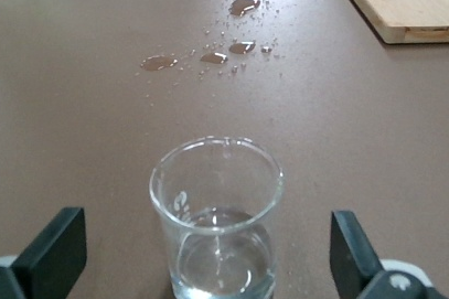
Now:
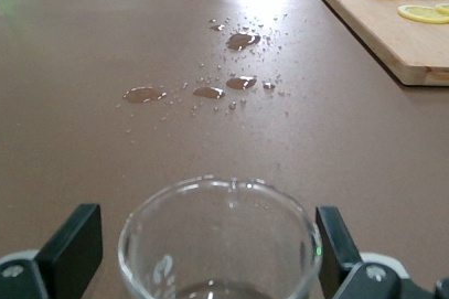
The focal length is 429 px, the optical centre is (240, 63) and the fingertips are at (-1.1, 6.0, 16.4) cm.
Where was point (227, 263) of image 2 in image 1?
[225, 196]
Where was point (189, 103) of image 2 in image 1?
[197, 68]
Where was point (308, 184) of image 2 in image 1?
[295, 137]
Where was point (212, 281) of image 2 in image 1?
[215, 208]
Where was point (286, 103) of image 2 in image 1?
[280, 65]
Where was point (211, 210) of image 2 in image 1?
[211, 160]
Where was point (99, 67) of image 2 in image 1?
[117, 39]
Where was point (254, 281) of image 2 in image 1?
[244, 208]
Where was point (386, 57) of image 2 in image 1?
[372, 18]
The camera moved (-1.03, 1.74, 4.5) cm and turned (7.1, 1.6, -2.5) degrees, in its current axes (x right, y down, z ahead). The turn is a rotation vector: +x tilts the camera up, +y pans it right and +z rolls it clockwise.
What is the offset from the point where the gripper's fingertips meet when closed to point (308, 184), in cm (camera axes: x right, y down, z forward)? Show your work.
In image 1: (295, 137)
Lens distortion: small
With the camera's turn undone = (295, 137) rotated by (-7.1, -1.6, 2.5) degrees = (280, 195)
Shift in x = 280 - 308 = -28 px
Pixels from centre = 280 - 240 = 40 px
Depth = (focal length · move right - pixels from centre · move ahead) / shift = (429 · (-1.03) - 40 · 4.5) / (-28) = (-441.87 - 180) / (-28) = -621.87 / (-28) = 22.2 cm
Right of the camera = (x - centre x) · depth / focal length = (308 - 240) · 22.2 / 429 = 3.5 cm
Down from the camera = (y - centre y) · depth / focal length = (184 - 63) · 22.2 / 429 = 6.3 cm
Offset = (right, down, depth) - fingertips = (3.5, 6.3, 22.2) - (-1.1, 6.0, 16.4) = (4.6, 0.3, 5.8) cm
Would the fingertips close on that exact spot? no
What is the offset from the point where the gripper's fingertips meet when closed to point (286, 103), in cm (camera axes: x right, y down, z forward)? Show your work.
In image 1: (280, 65)
Lens distortion: small
With the camera's turn undone = (280, 65) rotated by (-7.1, -1.6, 2.5) degrees = (267, 120)
Shift in x = 267 - 286 = -19 px
Pixels from centre = 267 - 240 = 27 px
Depth = (focal length · move right - pixels from centre · move ahead) / shift = (429 · (-1.03) - 27 · 4.5) / (-19) = (-441.87 - 121.5) / (-19) = -563.37 / (-19) = 29.7 cm
Right of the camera = (x - centre x) · depth / focal length = (286 - 240) · 29.7 / 429 = 3.2 cm
Down from the camera = (y - centre y) · depth / focal length = (103 - 63) · 29.7 / 429 = 2.8 cm
Offset = (right, down, depth) - fingertips = (3.2, 2.8, 29.7) - (-1.1, 6.0, 16.4) = (4.3, -3.2, 13.3) cm
Would the fingertips close on that exact spot? no
